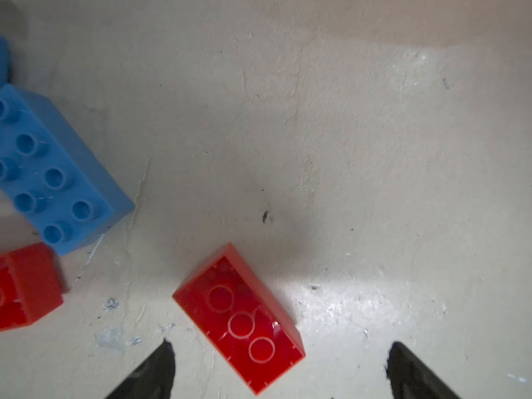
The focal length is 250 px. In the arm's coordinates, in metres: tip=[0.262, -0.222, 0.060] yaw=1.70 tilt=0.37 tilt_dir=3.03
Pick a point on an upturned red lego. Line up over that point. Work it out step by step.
Upturned red lego: at (239, 319)
Spot straight below the gripper: (273, 316)
Gap right in the image ≈ -0.016 m
Gap up in the image ≈ -0.001 m
Image right, in the arm's axes = (cos(yaw), sin(yaw)) = (cos(1.70), sin(1.70)) = (-0.129, 0.992)
Image up, in the arm's axes = (-sin(yaw), cos(yaw)) = (-0.992, -0.129)
Move = gap right * image right + gap up * image up = -0.016 * (-0.129, 0.992) + (-0.001) * (-0.992, -0.129) = (0.003, -0.016) m
Target = tip + move = (0.262, -0.222) + (0.003, -0.016) = (0.265, -0.238) m
Length of the move = sqrt(0.003^2 + (-0.016)^2) = 0.016 m
Lined up already (within 0.02 m)? 0.016 < 0.02, so yes
